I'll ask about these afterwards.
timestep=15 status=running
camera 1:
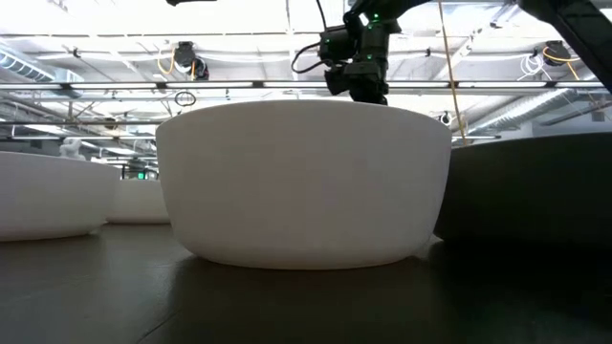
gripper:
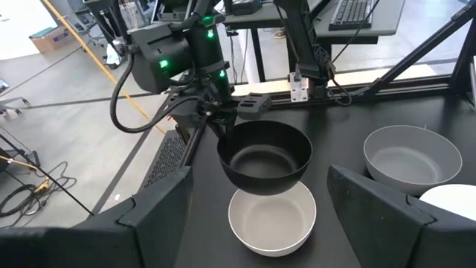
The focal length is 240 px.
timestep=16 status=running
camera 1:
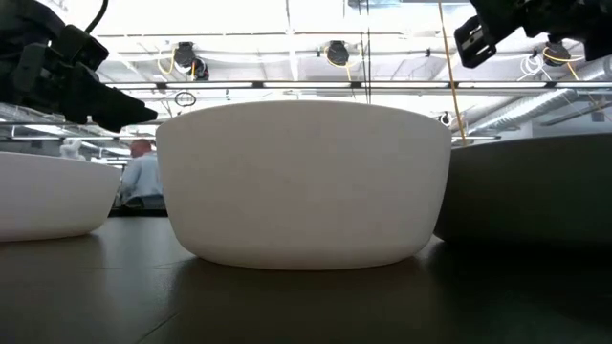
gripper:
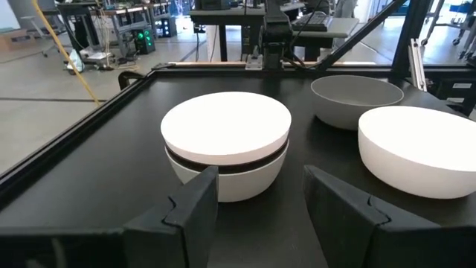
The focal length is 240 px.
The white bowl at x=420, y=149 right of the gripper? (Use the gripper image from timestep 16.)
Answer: Yes.
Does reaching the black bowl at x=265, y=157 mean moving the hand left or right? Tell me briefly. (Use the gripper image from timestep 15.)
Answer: Measured against the claw, the black bowl at x=265, y=157 lies right.
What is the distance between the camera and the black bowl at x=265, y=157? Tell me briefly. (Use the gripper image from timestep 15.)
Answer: In camera coordinates, the black bowl at x=265, y=157 has a depth of 461 mm.
